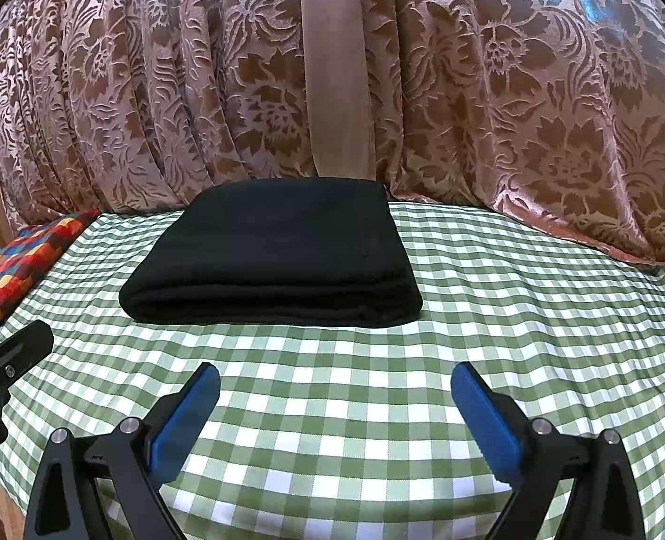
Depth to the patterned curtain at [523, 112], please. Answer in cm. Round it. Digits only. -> 32
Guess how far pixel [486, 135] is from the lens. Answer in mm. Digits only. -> 365
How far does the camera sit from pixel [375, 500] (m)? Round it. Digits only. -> 0.13
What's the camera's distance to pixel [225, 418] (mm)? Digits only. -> 175
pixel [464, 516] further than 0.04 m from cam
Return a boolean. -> True
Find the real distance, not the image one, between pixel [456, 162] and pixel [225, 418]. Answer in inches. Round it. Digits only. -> 19
